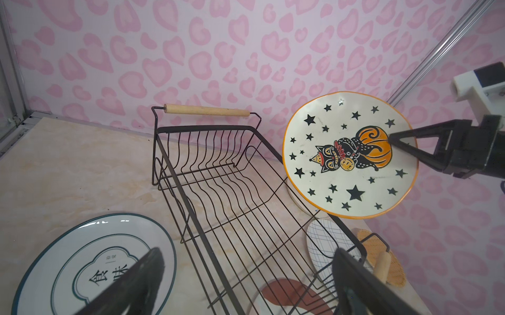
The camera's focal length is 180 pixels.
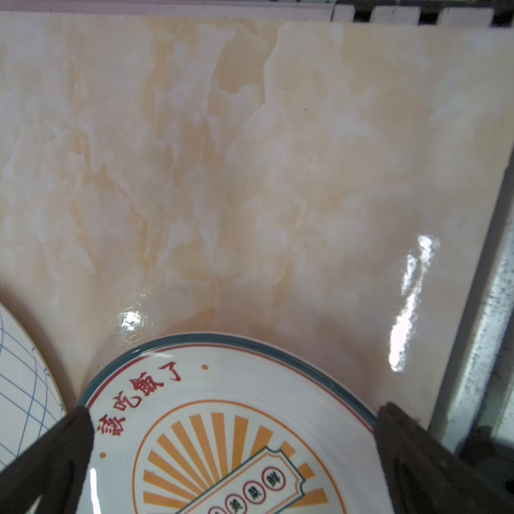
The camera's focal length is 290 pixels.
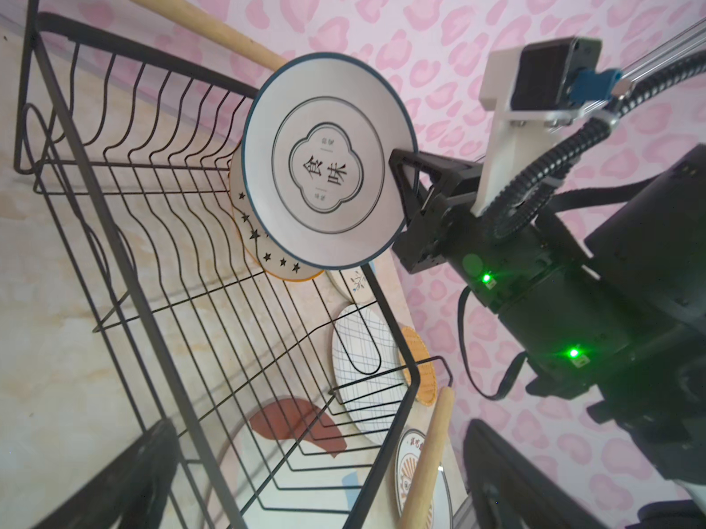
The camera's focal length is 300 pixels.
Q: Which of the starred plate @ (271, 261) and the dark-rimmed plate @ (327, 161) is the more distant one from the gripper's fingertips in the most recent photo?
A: starred plate
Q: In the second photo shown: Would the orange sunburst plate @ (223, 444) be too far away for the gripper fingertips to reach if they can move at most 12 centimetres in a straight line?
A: No.
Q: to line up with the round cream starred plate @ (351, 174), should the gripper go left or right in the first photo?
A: right
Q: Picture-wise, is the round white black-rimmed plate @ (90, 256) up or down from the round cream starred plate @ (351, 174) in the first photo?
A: down
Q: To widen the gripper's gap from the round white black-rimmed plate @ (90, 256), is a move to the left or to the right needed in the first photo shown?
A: right
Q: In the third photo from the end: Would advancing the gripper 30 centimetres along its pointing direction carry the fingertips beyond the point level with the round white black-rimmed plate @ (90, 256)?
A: Yes.
